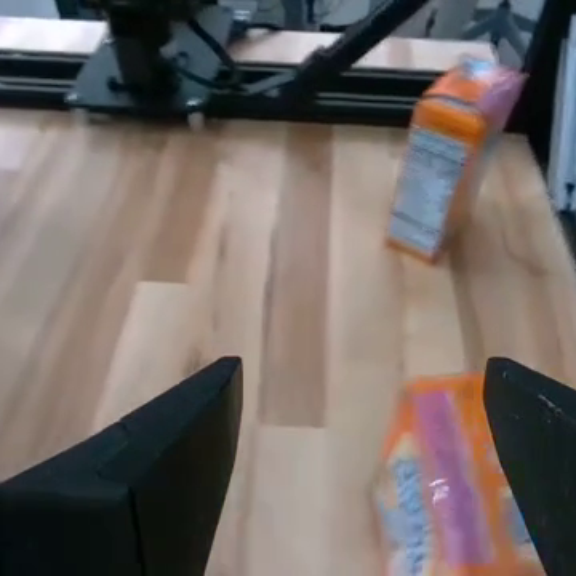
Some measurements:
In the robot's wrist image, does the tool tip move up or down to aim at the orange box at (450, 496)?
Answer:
Down
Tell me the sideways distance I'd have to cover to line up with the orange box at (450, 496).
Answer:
Right: 0.029 m
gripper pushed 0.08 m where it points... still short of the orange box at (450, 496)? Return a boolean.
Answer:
False
